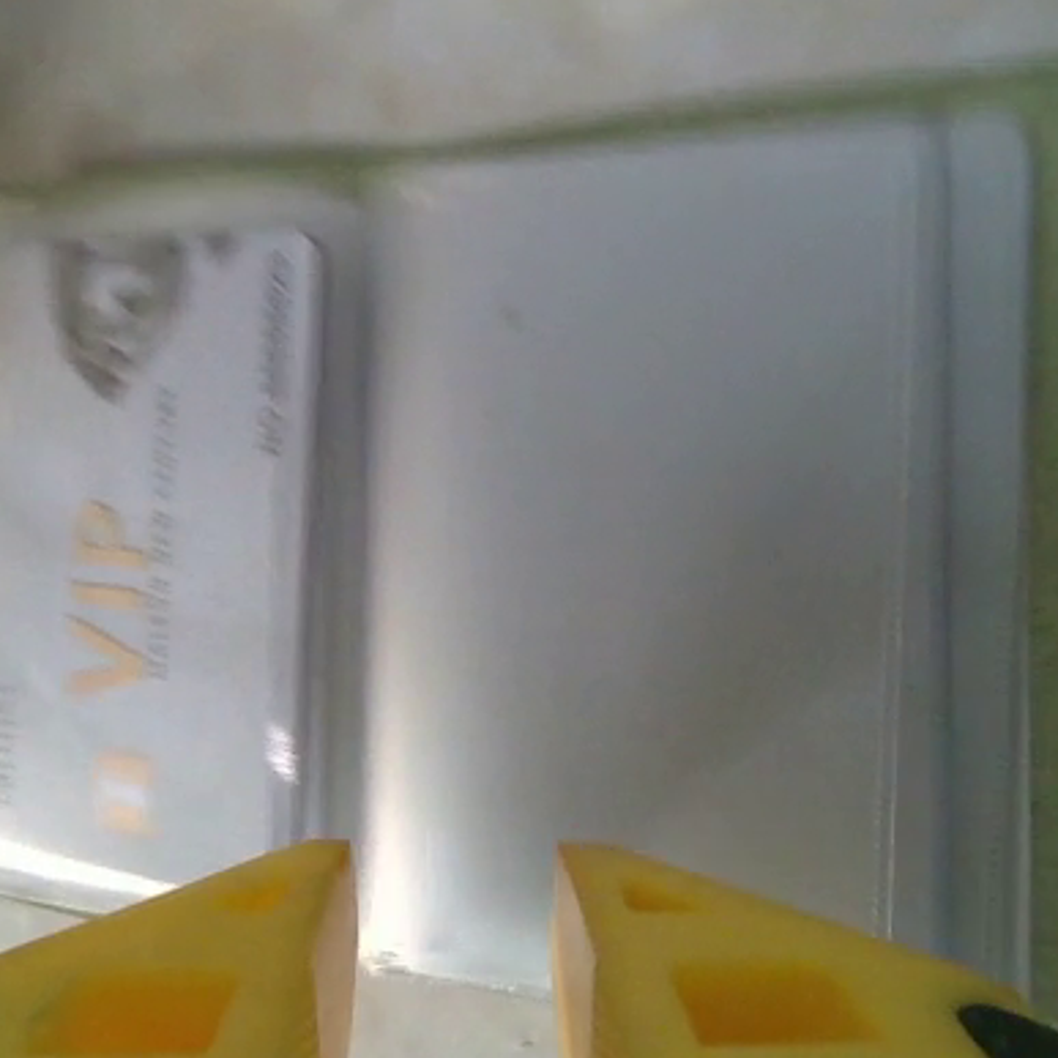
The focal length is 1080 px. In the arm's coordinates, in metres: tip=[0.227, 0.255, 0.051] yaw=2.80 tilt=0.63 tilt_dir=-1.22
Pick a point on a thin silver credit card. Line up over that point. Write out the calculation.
Thin silver credit card: at (124, 375)
Going straight down, the gripper lands at: (575, 804)
Gap right in the image ≈ -0.068 m
Gap up in the image ≈ 0.053 m
Image right, in the arm's axes = (cos(yaw), sin(yaw)) = (cos(2.80), sin(2.80)) = (-0.942, 0.335)
Image up, in the arm's axes = (-sin(yaw), cos(yaw)) = (-0.335, -0.942)
Move = gap right * image right + gap up * image up = -0.068 * (-0.942, 0.335) + 0.053 * (-0.335, -0.942) = (0.046, -0.073) m
Goal = tip + move = (0.227, 0.255) + (0.046, -0.073) = (0.273, 0.182) m
Distance to move = sqrt(0.046^2 + (-0.073)^2) = 0.086 m
Lined up before moving (within 0.02 m)? 0.086 >= 0.02, so no
